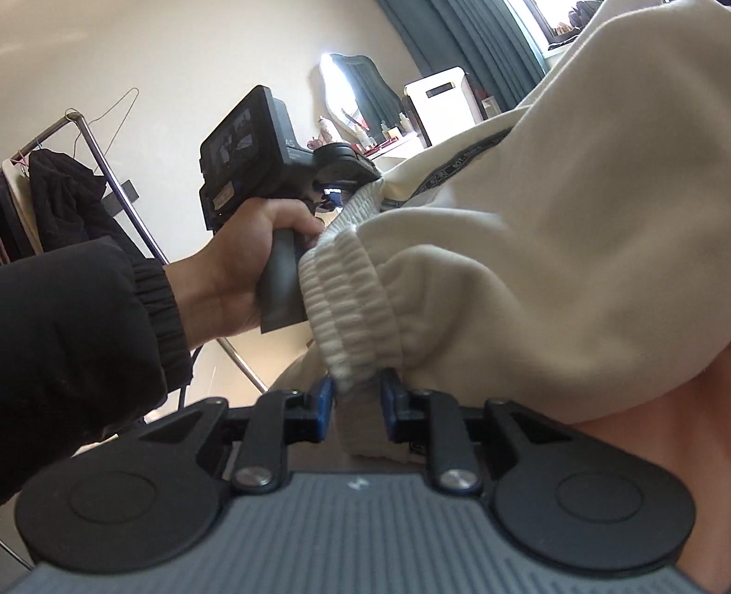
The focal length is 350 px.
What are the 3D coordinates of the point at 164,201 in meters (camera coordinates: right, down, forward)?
(-0.746, -0.355, 1.106)

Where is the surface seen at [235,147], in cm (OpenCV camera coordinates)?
(-9.7, -11.2, 23.1)

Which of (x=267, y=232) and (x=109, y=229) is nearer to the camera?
(x=267, y=232)

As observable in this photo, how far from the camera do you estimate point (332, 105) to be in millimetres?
1352

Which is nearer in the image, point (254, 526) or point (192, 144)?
point (254, 526)

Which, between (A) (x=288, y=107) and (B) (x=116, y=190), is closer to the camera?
(B) (x=116, y=190)

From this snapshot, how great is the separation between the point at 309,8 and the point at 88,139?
4.162 ft

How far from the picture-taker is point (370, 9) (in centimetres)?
147.3

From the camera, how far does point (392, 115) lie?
1541 millimetres

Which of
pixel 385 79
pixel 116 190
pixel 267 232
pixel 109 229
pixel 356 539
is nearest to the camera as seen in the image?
pixel 356 539

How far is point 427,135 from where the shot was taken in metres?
1.100

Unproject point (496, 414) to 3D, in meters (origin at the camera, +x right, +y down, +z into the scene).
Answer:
(0.033, 0.029, 0.079)

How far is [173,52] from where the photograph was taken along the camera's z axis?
1009mm

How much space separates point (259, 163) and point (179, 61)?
1.374 metres

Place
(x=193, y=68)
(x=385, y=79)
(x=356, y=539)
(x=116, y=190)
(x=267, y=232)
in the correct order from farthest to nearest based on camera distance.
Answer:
1. (x=385, y=79)
2. (x=193, y=68)
3. (x=116, y=190)
4. (x=267, y=232)
5. (x=356, y=539)

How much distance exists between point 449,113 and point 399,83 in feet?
2.316

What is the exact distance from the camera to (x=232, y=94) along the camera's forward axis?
3.880ft

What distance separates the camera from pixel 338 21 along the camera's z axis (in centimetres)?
138.4

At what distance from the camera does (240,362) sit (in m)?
1.071

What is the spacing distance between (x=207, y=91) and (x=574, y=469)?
1535 millimetres

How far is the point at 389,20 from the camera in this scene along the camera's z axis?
1.535m

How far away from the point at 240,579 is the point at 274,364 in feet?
4.639

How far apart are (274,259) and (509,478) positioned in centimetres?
19.6
